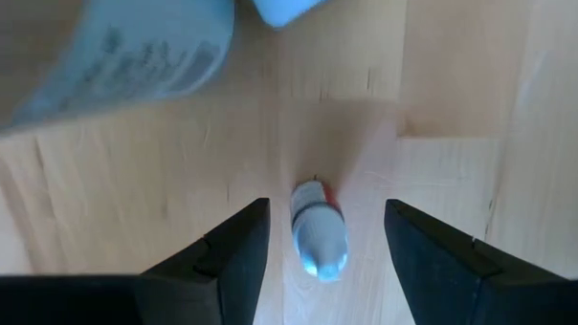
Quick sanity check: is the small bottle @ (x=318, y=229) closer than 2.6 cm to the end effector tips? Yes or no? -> Yes
